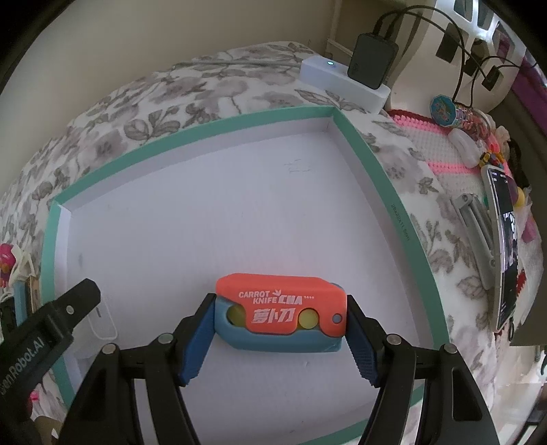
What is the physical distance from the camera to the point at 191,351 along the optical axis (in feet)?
0.232

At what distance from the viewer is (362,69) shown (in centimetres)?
16.3

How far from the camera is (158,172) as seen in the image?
0.508 feet

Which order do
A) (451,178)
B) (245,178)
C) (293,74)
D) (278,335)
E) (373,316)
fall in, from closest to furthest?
(278,335) → (373,316) → (245,178) → (451,178) → (293,74)

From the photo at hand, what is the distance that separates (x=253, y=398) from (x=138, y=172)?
0.639 feet

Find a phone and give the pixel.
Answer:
(506, 246)

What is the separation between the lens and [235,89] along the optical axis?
0.665 feet

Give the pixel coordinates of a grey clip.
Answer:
[475, 233]

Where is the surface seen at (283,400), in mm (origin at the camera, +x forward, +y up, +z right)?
(105, -100, 4)

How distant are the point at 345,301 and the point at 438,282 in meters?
0.107

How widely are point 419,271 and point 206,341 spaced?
139 millimetres

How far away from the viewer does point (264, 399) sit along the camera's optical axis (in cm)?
10.5

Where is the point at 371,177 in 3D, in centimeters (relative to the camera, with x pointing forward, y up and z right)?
(14.8, 5.0, 7.4)

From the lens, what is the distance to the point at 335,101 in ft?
0.670

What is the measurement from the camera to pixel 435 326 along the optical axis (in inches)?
4.26

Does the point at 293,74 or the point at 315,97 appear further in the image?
the point at 293,74

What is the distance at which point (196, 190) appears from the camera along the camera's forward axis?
0.150m

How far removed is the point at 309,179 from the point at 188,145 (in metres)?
0.103

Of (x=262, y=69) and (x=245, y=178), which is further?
(x=262, y=69)
